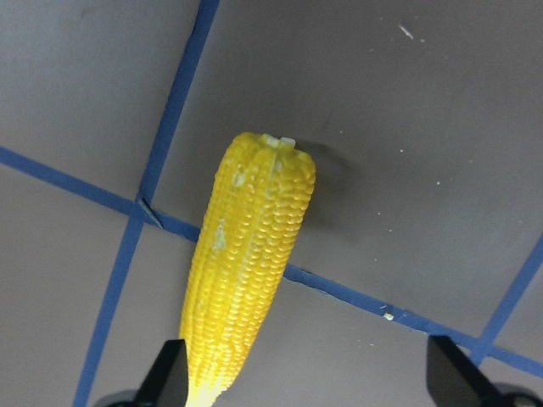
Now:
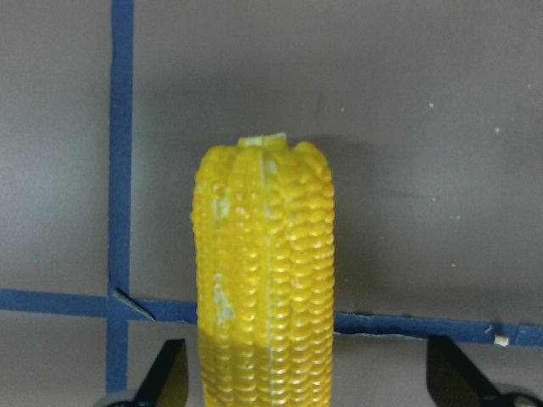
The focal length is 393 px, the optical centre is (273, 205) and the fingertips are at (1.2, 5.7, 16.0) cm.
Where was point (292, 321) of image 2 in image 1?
[259, 262]
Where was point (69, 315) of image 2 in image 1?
[105, 206]
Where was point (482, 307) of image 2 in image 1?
[384, 292]
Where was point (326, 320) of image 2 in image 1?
[280, 267]
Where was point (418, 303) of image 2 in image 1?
[343, 276]
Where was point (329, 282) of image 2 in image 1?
[290, 246]
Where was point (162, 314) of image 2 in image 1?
[169, 226]
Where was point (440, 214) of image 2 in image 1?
[379, 225]
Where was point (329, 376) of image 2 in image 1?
[270, 301]
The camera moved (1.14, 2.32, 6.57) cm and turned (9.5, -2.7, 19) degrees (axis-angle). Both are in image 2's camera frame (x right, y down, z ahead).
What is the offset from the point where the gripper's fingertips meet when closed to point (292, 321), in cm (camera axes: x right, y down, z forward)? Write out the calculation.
Match in image 1: (259, 262)
Lens distortion: small
With the camera's turn undone = (259, 262) rotated by (-9.5, 2.7, -19) degrees = (308, 328)
Shift in x = 308 - 292 = 16 px
Pixels from centre = 308 - 273 = 35 px
Depth = (focal length · move right - pixels from centre · move ahead) / shift = (393 · 1.14 - 35 · 6.57) / 16 = (448.02 - 229.95) / 16 = 218.07 / 16 = 13.6 cm
Right of the camera = (x - centre x) · depth / focal length = (292 - 273) · 13.6 / 393 = 0.7 cm
Down from the camera = (y - centre y) · depth / focal length = (321 - 205) · 13.6 / 393 = 4.0 cm
Offset = (right, down, depth) - fingertips = (0.7, 4.0, 13.6) - (1.2, 5.7, 16.0) = (-0.5, -1.7, -2.4) cm
Is that point where the fingertips would close? no
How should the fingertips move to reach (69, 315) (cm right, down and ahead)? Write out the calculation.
Match in image 1: (105, 206)
Lens distortion: small
With the camera's turn undone = (105, 206) rotated by (-9.5, 2.7, -19) degrees = (142, 322)
Shift in x = 142 - 69 = 73 px
Pixels from centre = 142 - 273 = -131 px
Depth = (focal length · move right - pixels from centre · move ahead) / shift = (393 · 1.14 - (-131) · 6.57) / 73 = (448.02 - (-860.67)) / 73 = 1308.69 / 73 = 17.9 cm
Right of the camera = (x - centre x) · depth / focal length = (69 - 273) · 17.9 / 393 = -9.3 cm
Down from the camera = (y - centre y) · depth / focal length = (315 - 205) · 17.9 / 393 = 5.0 cm
Offset = (right, down, depth) - fingertips = (-9.3, 5.0, 17.9) - (1.2, 5.7, 16.0) = (-10.5, -0.7, 1.9) cm
Is that point where the fingertips would close? no
